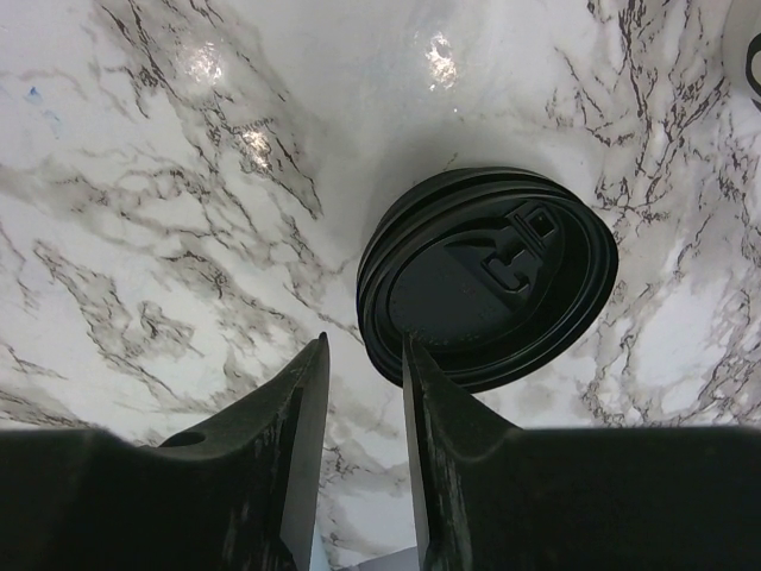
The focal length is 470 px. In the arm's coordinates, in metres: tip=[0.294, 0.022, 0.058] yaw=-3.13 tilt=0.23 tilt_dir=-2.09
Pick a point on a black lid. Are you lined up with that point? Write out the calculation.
Black lid: at (490, 264)
Going straight down, the gripper lands at: (360, 314)
Gap right in the picture ≈ 0.047 m
Gap up in the picture ≈ 0.010 m
Picture right, in the arm's axes = (cos(yaw), sin(yaw)) = (cos(-3.13), sin(-3.13)) = (-1.000, -0.012)
Picture up, in the arm's axes = (-sin(yaw), cos(yaw)) = (0.012, -1.000)
Move = gap right × picture right + gap up × picture up = 0.047 × (-1.000, -0.012) + 0.010 × (0.012, -1.000) = (-0.047, -0.011) m
Goal = tip + move = (0.294, 0.022) + (-0.047, -0.011) = (0.247, 0.011) m
Distance to move = √((-0.047)² + (-0.011)²) = 0.048 m
Lined up (within 0.02 m)? 0.048 ≥ 0.02, so no
